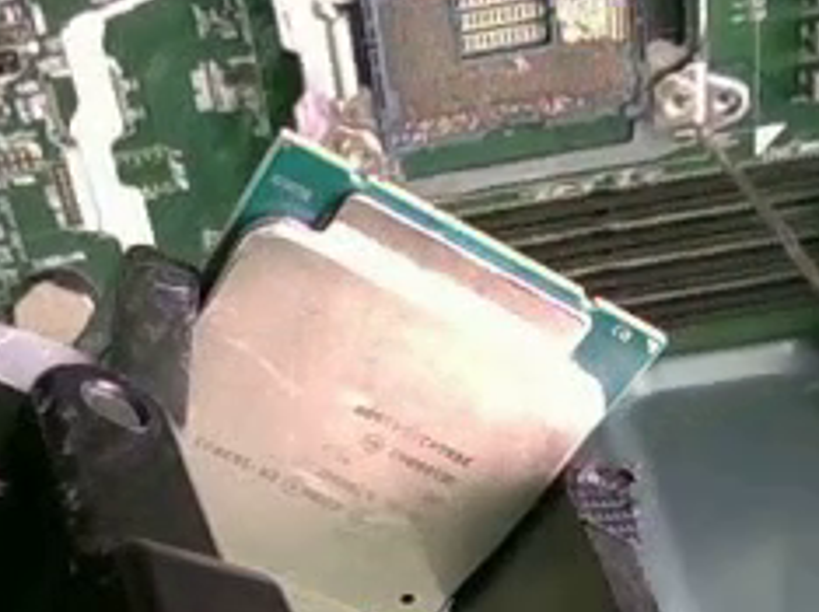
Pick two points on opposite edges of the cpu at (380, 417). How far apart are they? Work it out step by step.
Actual span ~ 4.3 cm
Opposite edges: (196, 314), (534, 504)
Apparent span = sqrt((534 - 196)**2 + (504 - 314)**2) = 388 px
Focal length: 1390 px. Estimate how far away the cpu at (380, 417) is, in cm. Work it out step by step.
Depth = focal length * actual span / apparent span = 1390 * 4.3 / 388 = 15.4 cm
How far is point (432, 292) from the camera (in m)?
0.143
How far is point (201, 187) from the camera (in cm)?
32.0
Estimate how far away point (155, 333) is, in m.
0.134
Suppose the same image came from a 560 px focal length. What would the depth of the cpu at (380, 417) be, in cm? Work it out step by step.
Depth = focal length * actual span / apparent span = 560 * 4.3 / 388 = 6.2 cm
